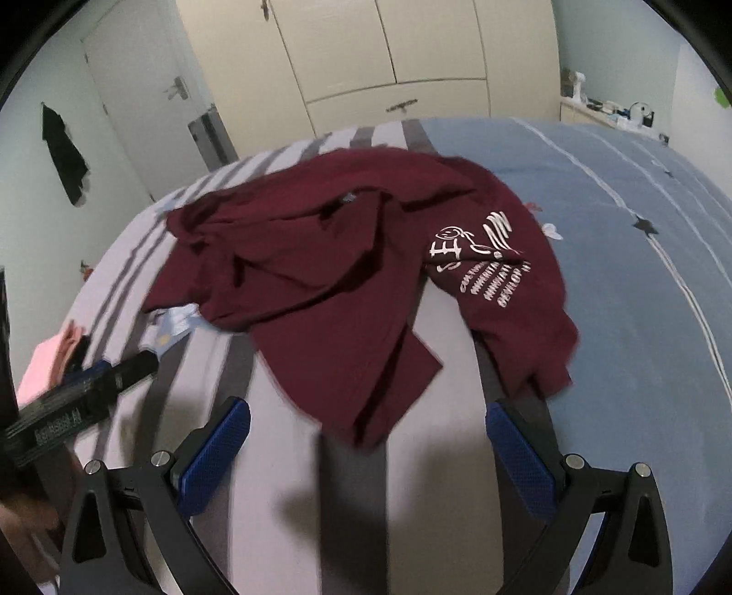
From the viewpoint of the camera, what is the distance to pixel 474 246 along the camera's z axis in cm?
18.7

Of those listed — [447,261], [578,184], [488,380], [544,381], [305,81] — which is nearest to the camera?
[544,381]

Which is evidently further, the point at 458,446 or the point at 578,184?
the point at 578,184

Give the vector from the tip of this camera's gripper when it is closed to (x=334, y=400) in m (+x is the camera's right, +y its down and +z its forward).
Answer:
(-0.020, 0.013, 0.034)

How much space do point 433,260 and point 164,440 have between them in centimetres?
26.8

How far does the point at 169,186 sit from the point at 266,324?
2.252 m

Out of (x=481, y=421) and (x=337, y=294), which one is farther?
(x=337, y=294)

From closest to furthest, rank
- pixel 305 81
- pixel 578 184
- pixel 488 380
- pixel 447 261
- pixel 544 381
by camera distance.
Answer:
pixel 544 381, pixel 488 380, pixel 447 261, pixel 578 184, pixel 305 81

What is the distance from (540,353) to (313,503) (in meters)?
0.158

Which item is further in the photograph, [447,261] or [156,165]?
[156,165]

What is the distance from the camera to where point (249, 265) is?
0.253m

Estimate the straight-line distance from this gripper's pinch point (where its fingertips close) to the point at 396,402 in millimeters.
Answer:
41

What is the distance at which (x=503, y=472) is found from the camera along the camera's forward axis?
12.6 centimetres

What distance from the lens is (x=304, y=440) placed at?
16.4 cm

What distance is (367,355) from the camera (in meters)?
0.171

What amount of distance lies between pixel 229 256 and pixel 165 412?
16.6 centimetres

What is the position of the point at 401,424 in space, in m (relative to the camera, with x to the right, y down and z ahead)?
(0.021, 0.063, 0.158)

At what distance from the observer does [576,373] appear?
0.146m

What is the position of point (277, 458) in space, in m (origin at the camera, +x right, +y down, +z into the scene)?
(-0.057, 0.090, 0.159)

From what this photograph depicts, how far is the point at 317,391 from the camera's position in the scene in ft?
0.555

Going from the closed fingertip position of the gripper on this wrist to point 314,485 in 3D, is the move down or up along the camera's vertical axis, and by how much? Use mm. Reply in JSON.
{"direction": "down", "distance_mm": 63}

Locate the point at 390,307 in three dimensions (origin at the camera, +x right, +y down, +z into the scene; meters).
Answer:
(0.016, -0.006, 0.188)

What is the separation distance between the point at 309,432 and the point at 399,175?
0.829 ft

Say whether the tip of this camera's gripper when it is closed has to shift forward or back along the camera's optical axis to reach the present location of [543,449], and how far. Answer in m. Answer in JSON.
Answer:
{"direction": "back", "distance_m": 0.062}

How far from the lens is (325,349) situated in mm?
182

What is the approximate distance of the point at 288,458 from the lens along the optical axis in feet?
0.516

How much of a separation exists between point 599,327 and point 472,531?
0.167 metres
